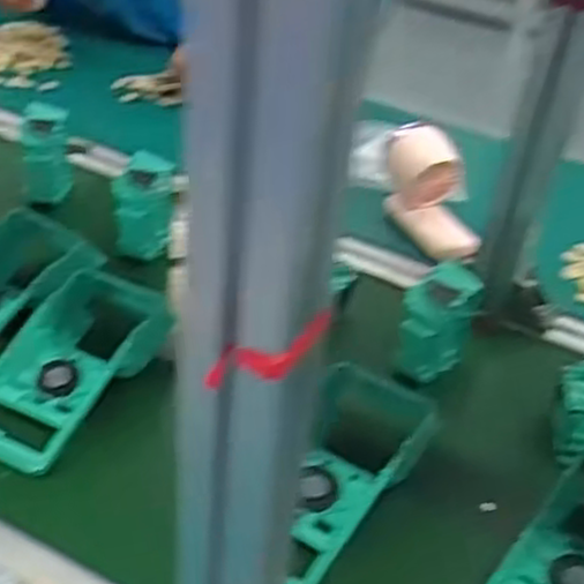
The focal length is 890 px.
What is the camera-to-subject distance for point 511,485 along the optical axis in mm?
665

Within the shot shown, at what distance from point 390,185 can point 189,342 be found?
60.6 centimetres

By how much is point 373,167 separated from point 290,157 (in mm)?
674

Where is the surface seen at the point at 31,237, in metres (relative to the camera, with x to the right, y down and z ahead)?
(-0.223, -0.046, 0.762)

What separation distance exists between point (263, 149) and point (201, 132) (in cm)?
2.2

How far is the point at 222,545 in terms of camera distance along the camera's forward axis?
37.2 centimetres

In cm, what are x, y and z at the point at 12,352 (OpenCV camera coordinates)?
(-21.1, 4.5, 65.8)

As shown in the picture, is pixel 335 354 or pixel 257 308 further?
pixel 335 354

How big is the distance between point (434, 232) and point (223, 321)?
1.846ft

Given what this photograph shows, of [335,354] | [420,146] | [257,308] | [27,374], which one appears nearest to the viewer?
[257,308]

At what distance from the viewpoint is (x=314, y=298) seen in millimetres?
306

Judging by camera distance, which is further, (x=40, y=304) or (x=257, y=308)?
(x=40, y=304)

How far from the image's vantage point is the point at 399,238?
87.6 centimetres

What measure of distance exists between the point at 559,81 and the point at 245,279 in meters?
0.468

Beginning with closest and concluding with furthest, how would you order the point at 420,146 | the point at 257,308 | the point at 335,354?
the point at 257,308, the point at 335,354, the point at 420,146

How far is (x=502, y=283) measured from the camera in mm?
760

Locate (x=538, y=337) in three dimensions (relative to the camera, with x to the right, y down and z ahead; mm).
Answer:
(209, 41, 773)

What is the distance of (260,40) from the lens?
24.8 cm

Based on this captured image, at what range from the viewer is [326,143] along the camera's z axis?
0.898ft

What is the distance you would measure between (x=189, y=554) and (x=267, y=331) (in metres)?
0.142

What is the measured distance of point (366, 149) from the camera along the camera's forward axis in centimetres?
94.2

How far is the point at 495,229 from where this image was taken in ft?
2.453
